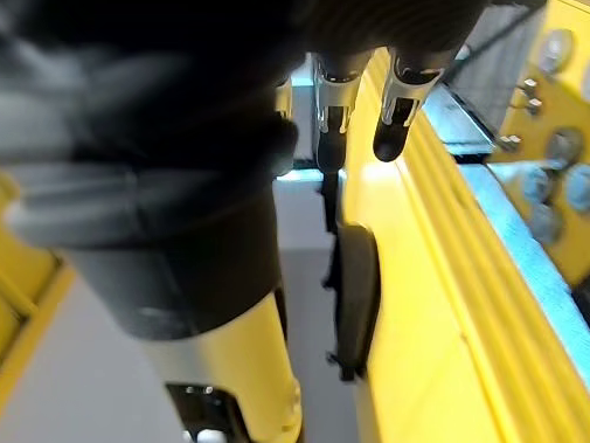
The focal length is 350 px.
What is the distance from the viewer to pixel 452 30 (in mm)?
84

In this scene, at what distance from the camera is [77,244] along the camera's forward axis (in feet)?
0.24

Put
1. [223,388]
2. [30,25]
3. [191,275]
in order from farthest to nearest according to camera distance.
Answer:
[223,388], [191,275], [30,25]

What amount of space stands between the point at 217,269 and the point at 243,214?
0.56 inches

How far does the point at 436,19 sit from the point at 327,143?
77 millimetres

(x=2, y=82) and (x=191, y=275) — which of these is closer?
(x=2, y=82)

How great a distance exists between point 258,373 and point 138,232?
66 mm

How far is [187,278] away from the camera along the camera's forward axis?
8.0 centimetres

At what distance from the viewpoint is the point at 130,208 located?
6.8cm

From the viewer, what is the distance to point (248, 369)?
0.356ft

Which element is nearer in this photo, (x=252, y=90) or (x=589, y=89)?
(x=252, y=90)

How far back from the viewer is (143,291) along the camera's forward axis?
3.22 inches

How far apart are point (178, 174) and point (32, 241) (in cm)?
3.6

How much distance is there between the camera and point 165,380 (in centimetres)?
11.0

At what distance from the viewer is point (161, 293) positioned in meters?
0.08

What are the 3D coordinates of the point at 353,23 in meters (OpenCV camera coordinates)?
(0.013, -0.044, 0.080)

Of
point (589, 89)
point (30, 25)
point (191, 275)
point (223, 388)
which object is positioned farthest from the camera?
point (589, 89)

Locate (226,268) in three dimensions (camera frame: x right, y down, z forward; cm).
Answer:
(-1.6, 1.1, 8.1)

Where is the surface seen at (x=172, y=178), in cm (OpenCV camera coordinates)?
(-2.3, -0.8, 6.7)

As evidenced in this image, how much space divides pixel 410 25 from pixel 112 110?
0.07 meters

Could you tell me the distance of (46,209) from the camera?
69mm
